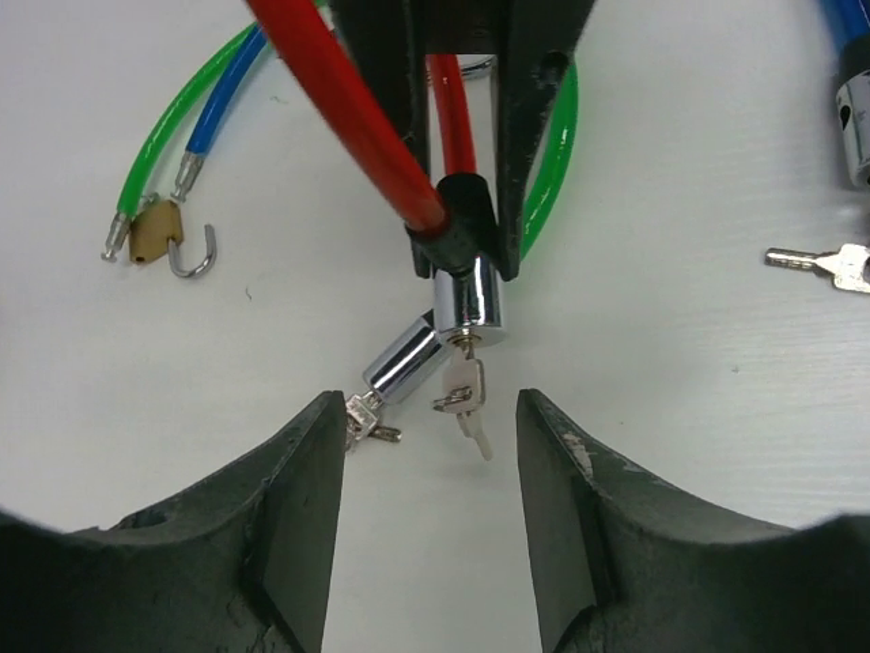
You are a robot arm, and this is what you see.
Input: How far must the jaws travel forward to reach the level of the cylinder at <464, 291> in cm?
Output: Approximately 4.8 centimeters.
